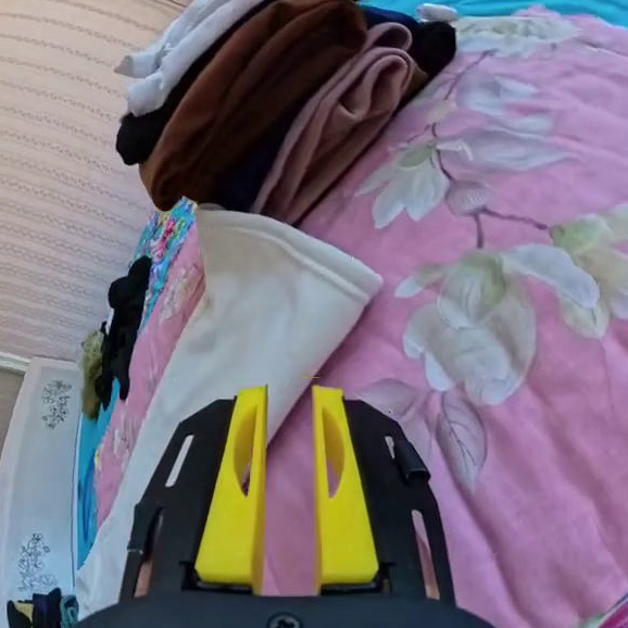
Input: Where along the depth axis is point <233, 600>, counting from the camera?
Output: Close to 0.036 m.
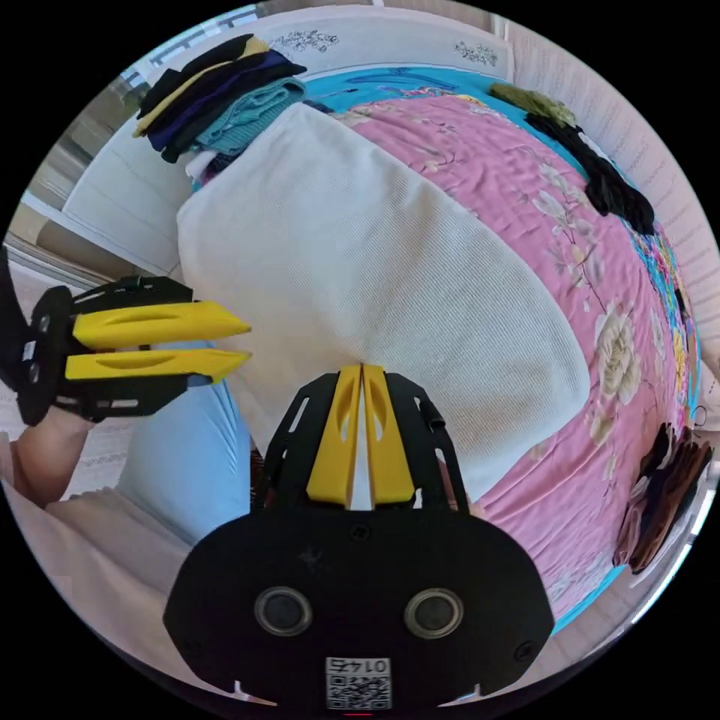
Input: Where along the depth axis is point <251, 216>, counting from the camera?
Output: Close to 0.200 m.
